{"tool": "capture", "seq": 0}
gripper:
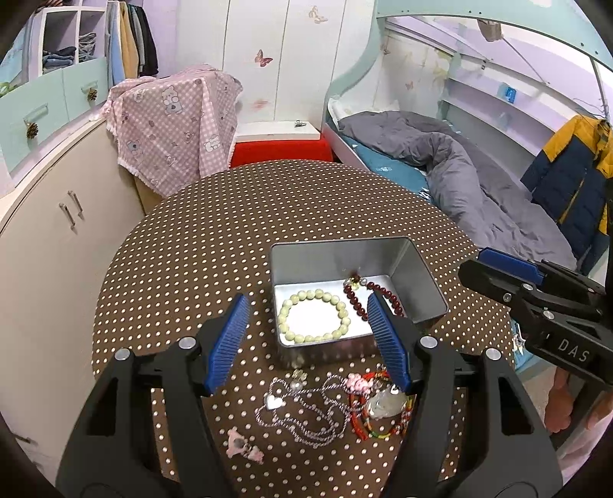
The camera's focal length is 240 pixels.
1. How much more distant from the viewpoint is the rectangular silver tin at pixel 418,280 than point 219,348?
5.5 inches.
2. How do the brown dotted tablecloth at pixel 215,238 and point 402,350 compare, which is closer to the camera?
Point 402,350.
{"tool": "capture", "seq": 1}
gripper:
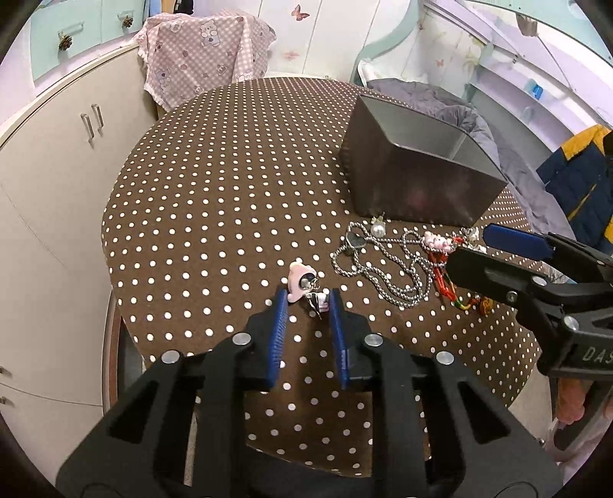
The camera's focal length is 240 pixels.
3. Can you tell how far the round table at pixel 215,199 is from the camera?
6.5 inches.
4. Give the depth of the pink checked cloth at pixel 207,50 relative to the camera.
27.1 inches.
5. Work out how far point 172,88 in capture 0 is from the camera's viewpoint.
27.9 inches.
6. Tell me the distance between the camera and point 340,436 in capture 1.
3.4 inches.
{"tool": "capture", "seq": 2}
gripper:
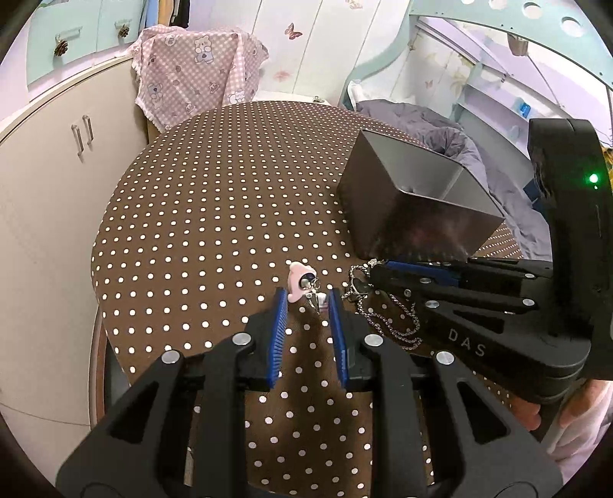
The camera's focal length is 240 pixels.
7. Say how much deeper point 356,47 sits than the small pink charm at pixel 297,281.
46.4 inches.
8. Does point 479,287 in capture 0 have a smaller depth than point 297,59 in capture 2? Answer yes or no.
Yes.
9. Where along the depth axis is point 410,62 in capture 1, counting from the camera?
54.6 inches.
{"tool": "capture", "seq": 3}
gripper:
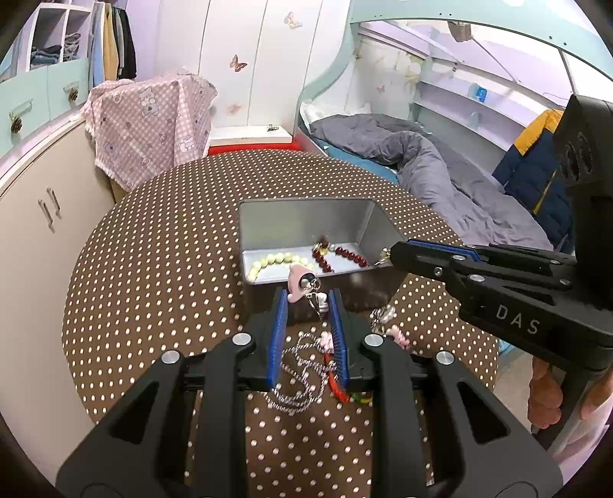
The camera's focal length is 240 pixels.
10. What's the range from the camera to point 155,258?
8.7 inches.
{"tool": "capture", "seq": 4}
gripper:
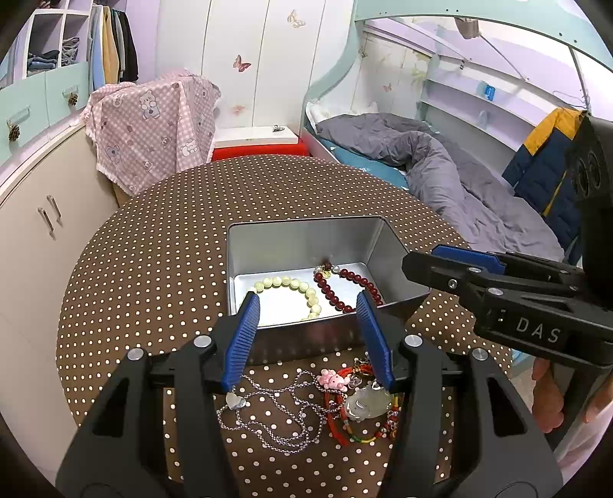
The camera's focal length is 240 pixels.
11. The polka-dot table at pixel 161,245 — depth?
9.4 inches.
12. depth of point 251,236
7.6 inches.
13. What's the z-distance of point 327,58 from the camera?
54.5 inches.
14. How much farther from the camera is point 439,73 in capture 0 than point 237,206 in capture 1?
52.6 inches.
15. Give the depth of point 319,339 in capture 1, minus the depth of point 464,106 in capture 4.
-49.4 inches.
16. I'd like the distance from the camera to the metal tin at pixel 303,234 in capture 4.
8.2 inches.
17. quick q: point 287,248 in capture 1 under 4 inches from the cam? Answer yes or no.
No.
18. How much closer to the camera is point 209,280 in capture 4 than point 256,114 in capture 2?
4.3 inches.
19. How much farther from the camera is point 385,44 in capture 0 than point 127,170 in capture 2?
43.9 inches.
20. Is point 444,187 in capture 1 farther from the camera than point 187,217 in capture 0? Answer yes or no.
No.
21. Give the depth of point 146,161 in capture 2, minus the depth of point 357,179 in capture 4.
-8.5 inches.
